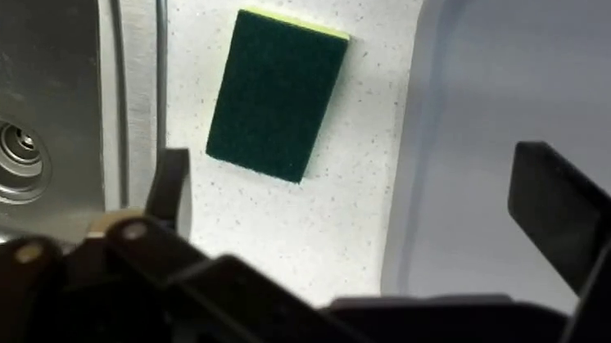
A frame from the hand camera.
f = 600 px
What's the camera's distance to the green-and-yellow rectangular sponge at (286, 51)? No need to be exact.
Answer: 0.37 metres
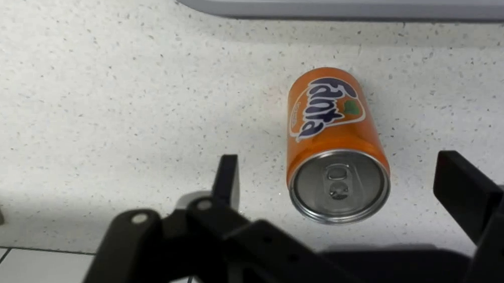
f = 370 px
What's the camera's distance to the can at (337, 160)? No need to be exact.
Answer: 0.19 metres
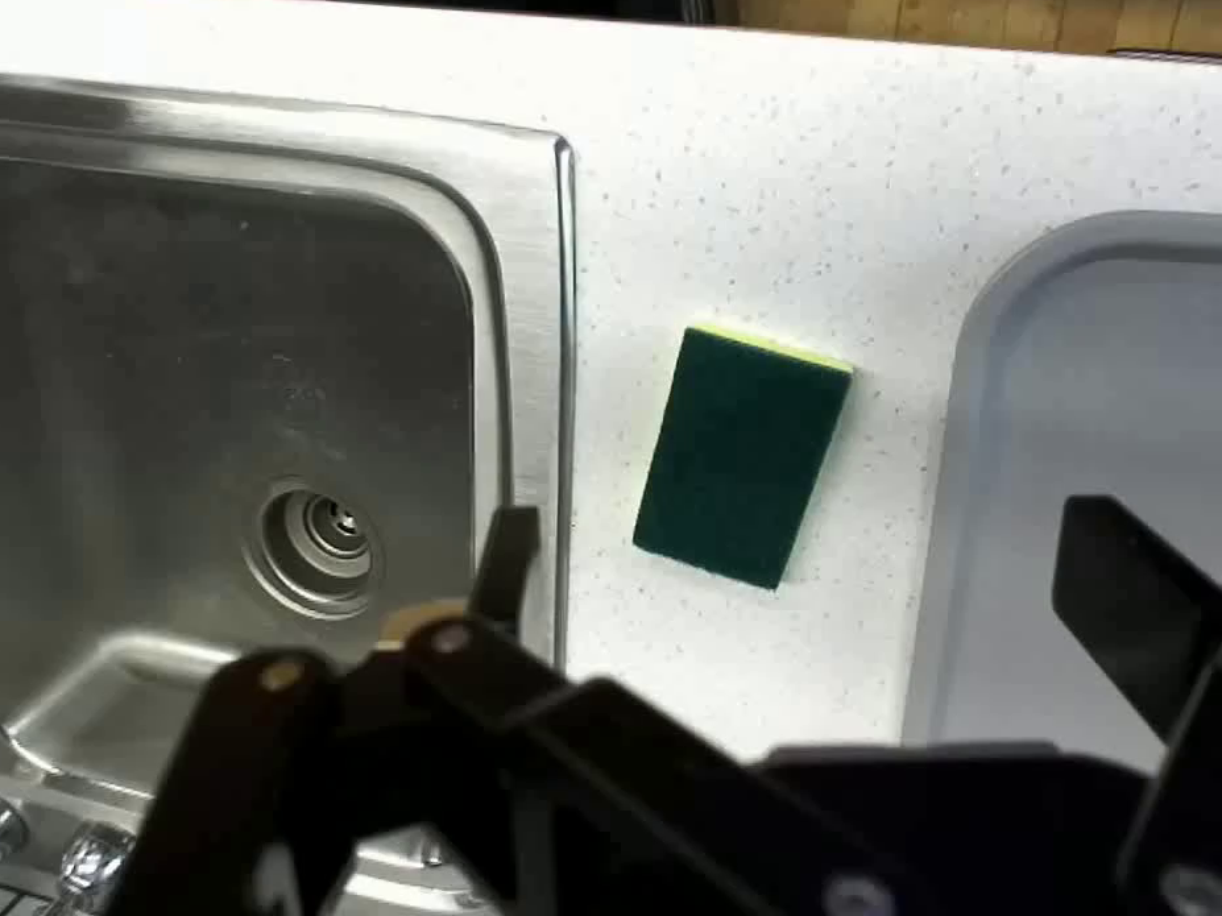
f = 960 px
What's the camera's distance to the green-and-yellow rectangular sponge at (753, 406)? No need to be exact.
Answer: 0.40 metres
